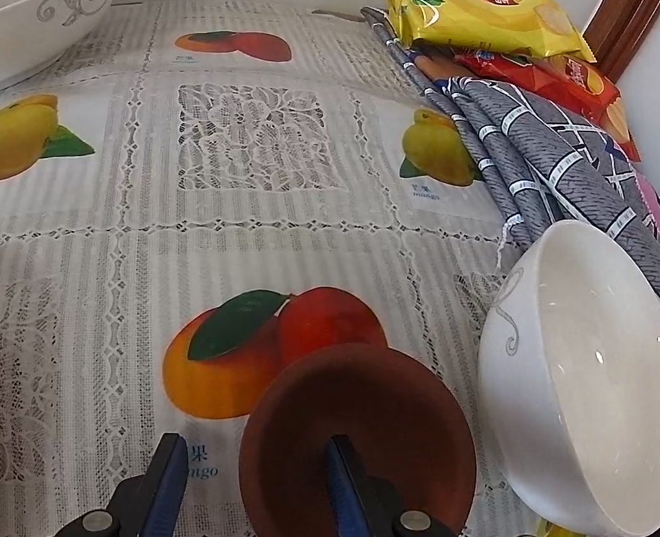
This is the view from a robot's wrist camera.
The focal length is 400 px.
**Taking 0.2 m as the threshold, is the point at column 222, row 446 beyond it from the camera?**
Nope

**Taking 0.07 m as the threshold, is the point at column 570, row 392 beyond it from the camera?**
Yep

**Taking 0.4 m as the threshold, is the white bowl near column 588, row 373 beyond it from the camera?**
Nope

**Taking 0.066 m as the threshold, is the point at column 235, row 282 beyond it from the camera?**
Yep

